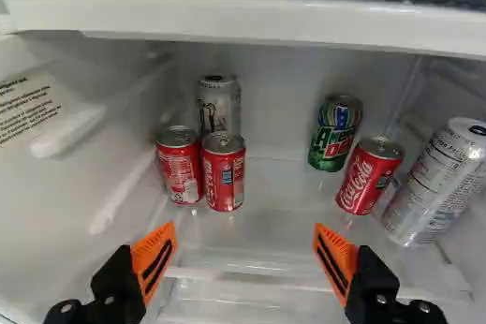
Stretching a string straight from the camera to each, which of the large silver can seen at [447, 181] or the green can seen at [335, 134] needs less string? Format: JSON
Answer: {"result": "the large silver can"}
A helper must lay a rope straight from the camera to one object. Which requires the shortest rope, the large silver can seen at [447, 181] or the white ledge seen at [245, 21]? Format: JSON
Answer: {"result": "the white ledge"}
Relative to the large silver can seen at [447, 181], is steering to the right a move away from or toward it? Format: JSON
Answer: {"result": "toward"}
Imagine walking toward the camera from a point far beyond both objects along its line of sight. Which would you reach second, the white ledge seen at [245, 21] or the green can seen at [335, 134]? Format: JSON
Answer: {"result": "the white ledge"}
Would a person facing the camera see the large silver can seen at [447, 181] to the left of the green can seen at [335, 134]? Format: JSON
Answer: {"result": "yes"}
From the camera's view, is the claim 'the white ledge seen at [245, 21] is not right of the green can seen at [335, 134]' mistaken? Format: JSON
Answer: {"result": "no"}
